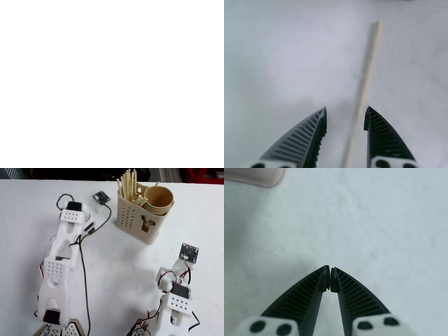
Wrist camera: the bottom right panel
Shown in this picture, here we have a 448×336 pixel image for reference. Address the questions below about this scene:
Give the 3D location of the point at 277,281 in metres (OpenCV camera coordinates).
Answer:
(-0.060, 0.030, 0.168)

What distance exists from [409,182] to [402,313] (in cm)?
13.4

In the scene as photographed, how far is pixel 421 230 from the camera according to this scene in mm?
167

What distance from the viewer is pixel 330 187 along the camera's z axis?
0.174m

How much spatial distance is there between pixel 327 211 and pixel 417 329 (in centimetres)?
14.9

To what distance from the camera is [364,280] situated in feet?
0.542

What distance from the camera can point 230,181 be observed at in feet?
0.588

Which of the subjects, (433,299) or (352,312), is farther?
(433,299)

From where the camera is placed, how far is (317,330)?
164 millimetres

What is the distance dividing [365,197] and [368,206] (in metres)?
0.010

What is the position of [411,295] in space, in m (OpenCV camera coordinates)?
(0.075, 0.043, 0.163)

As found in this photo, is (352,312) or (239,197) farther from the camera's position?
(239,197)

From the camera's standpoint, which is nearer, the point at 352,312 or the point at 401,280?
the point at 352,312

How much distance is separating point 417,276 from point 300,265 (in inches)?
4.71

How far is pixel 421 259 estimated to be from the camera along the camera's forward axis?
165 millimetres

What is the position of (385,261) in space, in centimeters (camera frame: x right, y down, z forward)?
(5.0, 0.9, 16.6)

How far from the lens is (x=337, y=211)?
0.171 metres

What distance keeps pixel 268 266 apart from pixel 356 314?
0.389 feet

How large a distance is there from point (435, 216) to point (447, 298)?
83 mm

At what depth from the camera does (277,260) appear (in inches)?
6.69

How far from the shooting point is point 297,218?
17.2 centimetres
